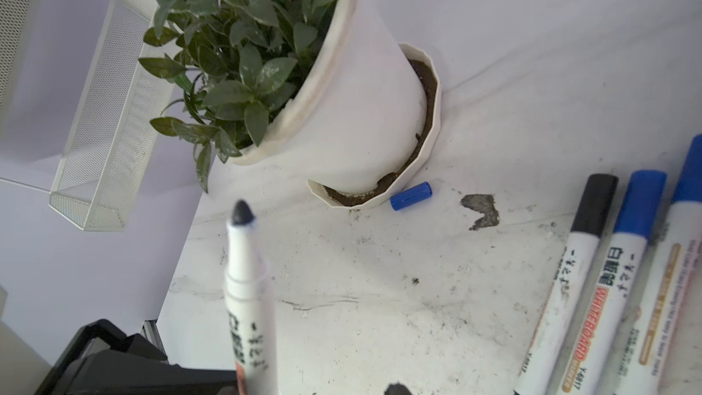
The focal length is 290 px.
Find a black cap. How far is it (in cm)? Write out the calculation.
Pixel: (601, 186)
Edge pixels: (586, 232), (605, 174)
Size in pixels = √((605 - 586)² + (232 - 174)²) = 61 px
Real size ≈ 3.4 cm
Depth = focal length · real size / size in pixels = 290 · 3.4 / 61 = 16.2 cm
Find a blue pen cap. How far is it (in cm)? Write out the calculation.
Pixel: (418, 193)
Edge pixels: (391, 204), (430, 188)
Size in pixels = √((430 - 391)² + (204 - 188)²) = 42 px
Real size ≈ 3.5 cm
Depth = focal length · real size / size in pixels = 290 · 3.5 / 42 = 24.2 cm
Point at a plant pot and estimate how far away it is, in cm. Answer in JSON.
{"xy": [341, 134], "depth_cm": 21.0}
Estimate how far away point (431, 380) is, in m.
0.221
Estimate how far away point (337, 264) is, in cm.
31.0
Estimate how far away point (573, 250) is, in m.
0.171
